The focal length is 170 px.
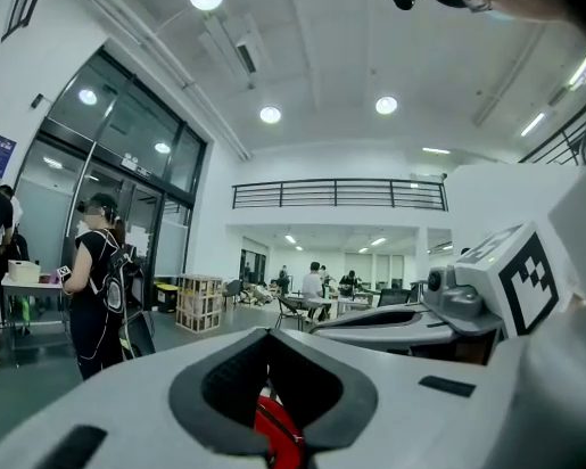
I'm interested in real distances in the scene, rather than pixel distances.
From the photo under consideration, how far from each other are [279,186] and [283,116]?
1928 millimetres

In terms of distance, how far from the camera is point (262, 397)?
0.327 meters

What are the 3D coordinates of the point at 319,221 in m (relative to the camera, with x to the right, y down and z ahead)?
(0.676, -0.339, 4.482)

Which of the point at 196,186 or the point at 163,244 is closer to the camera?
the point at 163,244

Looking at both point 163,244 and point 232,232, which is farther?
point 232,232

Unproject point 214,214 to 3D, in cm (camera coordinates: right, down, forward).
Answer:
(-205.8, -55.4, 424.9)

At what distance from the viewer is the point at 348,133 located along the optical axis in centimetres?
472.2

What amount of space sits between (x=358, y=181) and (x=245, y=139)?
141.73 inches

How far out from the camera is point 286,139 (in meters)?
5.011

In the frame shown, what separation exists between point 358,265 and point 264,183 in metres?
4.985

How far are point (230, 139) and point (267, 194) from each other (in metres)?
1.945

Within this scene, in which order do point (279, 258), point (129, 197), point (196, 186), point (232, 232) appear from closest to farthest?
1. point (129, 197)
2. point (196, 186)
3. point (232, 232)
4. point (279, 258)

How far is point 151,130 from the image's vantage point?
2.553 meters

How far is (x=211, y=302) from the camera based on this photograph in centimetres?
246.7

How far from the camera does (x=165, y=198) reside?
9.730ft

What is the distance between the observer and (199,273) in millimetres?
3656

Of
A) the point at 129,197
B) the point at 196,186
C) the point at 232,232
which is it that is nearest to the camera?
the point at 129,197

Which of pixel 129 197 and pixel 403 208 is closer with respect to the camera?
pixel 129 197

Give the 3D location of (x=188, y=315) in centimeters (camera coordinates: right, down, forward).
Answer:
(-163.2, 129.4, 223.9)

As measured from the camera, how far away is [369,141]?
4865 millimetres

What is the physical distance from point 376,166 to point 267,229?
3598 millimetres

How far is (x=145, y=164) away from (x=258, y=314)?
4182 millimetres

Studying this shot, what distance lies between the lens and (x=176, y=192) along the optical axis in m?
3.247
